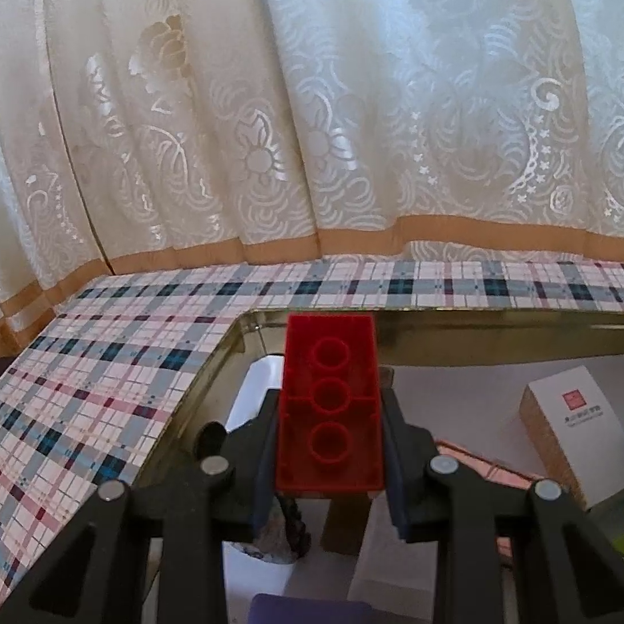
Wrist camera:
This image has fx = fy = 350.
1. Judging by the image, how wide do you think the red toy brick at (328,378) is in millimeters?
31 millimetres
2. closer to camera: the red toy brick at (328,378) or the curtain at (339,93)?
the red toy brick
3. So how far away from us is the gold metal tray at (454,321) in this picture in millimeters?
191 millimetres
